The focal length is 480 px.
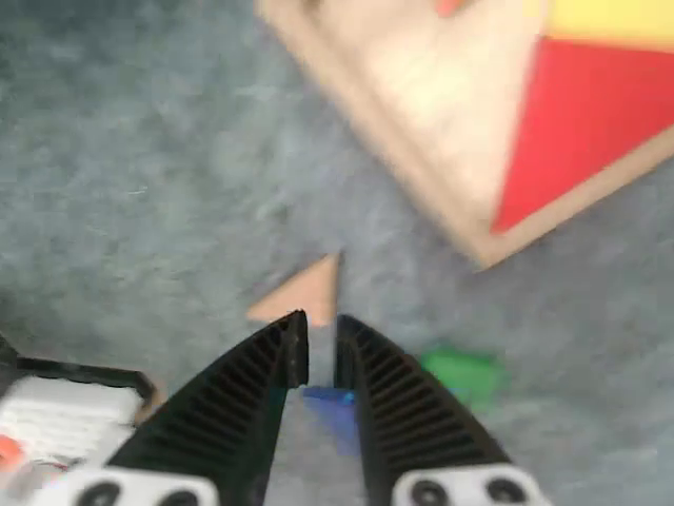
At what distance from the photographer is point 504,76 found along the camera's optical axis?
15.7cm

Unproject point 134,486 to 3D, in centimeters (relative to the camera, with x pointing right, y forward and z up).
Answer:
(-2.9, 7.1, -3.5)

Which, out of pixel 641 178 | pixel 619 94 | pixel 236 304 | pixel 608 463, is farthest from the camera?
pixel 608 463

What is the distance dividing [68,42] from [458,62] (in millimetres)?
128

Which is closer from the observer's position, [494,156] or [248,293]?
[494,156]

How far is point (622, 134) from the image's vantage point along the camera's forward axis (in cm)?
15.6

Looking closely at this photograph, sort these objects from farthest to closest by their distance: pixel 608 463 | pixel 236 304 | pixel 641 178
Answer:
pixel 608 463
pixel 236 304
pixel 641 178

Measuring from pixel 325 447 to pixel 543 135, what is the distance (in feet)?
0.584

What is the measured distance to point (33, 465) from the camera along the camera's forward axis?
0.779ft

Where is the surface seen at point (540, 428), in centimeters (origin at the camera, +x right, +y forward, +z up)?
(10.1, 23.2, -8.7)

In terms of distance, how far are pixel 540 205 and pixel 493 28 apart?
0.200 feet

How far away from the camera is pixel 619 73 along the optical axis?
148 mm

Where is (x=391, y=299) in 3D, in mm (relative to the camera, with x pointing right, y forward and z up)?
(25, 200, -22)

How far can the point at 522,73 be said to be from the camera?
15.7cm

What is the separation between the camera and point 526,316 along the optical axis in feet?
0.663

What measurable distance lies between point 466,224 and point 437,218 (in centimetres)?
1.1

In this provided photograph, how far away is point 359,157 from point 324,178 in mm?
15

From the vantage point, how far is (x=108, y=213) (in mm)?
187

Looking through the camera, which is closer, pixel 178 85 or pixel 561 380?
pixel 178 85

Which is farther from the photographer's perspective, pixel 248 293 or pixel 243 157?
pixel 248 293

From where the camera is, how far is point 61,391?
22.2 centimetres

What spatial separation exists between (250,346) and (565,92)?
12.3 centimetres

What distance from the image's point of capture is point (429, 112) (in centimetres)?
16.3
